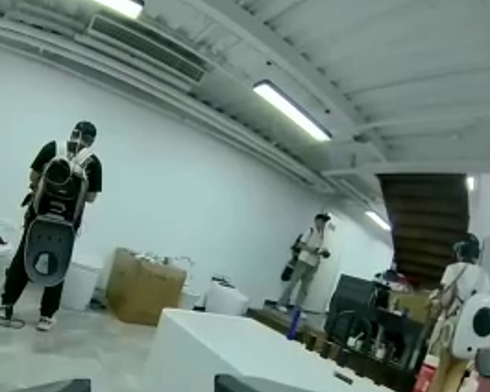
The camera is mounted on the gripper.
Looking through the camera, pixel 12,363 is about 95.1cm away.
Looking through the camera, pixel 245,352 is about 105.1cm away.
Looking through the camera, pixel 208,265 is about 388.8cm away.
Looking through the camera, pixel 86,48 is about 238.6cm away.
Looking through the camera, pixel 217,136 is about 394.2cm away.
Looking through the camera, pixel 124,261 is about 272.3cm away.
